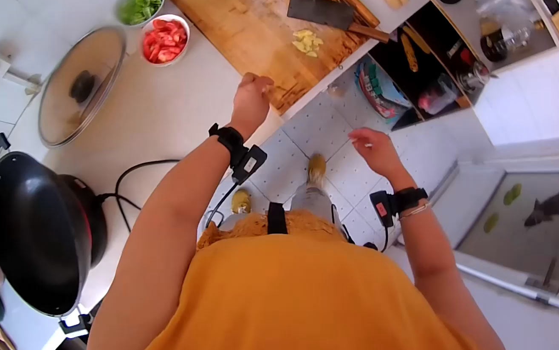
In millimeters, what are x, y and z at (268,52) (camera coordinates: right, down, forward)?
(-28, -289, 570)

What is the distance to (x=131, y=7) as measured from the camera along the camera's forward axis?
47.0 cm

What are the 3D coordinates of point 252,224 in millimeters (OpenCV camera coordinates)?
(-48, 86, 454)

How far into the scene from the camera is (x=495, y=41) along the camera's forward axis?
0.591 m

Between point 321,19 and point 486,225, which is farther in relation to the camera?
point 486,225

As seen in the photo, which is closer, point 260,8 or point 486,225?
point 260,8

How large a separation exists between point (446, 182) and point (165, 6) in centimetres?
168.2

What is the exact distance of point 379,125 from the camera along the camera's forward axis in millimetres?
1390

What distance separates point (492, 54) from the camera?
64.9 cm

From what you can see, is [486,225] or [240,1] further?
[486,225]

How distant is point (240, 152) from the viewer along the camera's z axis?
1.397 feet

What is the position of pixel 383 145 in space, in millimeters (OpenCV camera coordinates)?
(185, -50, 437)

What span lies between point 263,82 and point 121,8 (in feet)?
1.428

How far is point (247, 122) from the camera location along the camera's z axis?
17.59 inches

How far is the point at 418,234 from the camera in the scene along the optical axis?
383 mm

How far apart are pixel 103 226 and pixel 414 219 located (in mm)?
687

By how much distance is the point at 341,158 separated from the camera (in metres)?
1.348

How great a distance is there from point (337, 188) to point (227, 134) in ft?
3.381

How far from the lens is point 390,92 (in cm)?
108.7

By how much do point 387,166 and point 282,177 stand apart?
0.907 metres

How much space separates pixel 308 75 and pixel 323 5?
0.751 ft
